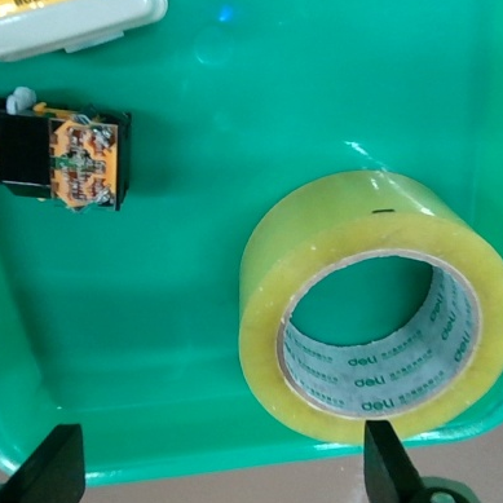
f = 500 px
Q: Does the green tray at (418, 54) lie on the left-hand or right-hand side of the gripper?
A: right
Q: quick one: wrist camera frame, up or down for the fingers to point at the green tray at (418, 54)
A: up
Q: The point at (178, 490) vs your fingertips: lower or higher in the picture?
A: lower
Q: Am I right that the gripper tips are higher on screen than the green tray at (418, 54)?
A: no
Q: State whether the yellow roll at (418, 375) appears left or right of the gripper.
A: right
